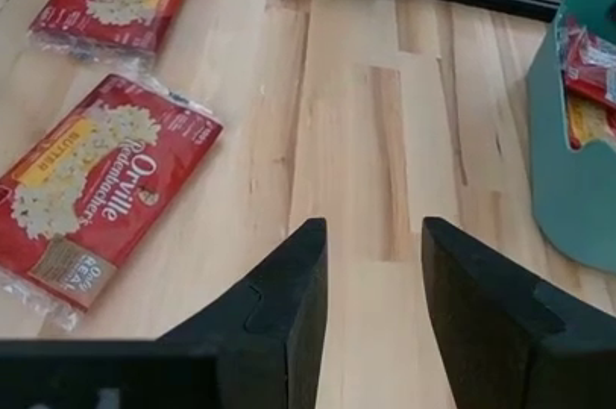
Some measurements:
If the red popcorn bag located at (44, 237) were pushed to the right in the image, would it end up nearer the photo's centre? Format: JSON

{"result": "yes"}

Moving sideways at a steady speed, the red popcorn bag located at (44, 237) would exit the picture quickest by heading which way, right or left? Format: JSON

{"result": "left"}

One statement says the teal tub located at (607, 217) is right of the image centre; another says it is left. Which should be accepted, the second or the first? Format: JSON

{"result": "the first"}

